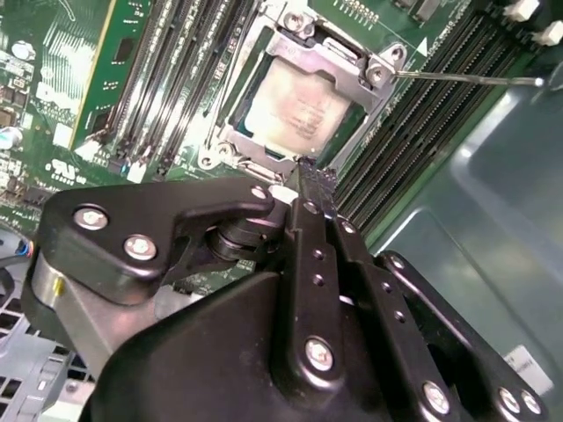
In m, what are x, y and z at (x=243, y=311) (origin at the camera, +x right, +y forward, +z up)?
(-0.008, 0.073, -0.022)

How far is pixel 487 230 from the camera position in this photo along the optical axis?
16.1 cm

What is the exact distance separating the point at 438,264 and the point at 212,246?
0.12 meters

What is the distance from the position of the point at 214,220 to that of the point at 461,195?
0.14 m

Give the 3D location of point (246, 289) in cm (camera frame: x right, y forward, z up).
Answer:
(-0.8, 8.0, -1.8)

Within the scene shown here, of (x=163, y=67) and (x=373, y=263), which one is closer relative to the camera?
(x=373, y=263)

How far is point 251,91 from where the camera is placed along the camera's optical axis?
0.17 metres

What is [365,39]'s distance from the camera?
16.1 centimetres

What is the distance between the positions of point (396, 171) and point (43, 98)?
0.606 feet

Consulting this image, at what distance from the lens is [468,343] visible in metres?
0.09

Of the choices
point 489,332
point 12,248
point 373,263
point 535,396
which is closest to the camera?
point 535,396

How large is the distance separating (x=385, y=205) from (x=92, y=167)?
16.6 centimetres

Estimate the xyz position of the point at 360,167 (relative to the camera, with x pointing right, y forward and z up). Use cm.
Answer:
(4.5, 19.5, 2.3)

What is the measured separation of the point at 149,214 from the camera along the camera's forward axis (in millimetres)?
81

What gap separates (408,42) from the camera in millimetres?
163

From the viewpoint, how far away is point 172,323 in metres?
0.06

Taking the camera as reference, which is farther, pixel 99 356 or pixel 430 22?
pixel 430 22

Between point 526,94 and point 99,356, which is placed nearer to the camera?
point 99,356

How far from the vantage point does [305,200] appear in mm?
125

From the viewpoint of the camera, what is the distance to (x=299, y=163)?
0.536 feet

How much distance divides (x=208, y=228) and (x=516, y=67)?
0.17 meters

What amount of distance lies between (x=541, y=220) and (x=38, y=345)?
0.29 metres

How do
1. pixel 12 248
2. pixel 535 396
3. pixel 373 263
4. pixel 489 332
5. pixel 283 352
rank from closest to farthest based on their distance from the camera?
pixel 283 352 < pixel 535 396 < pixel 373 263 < pixel 489 332 < pixel 12 248
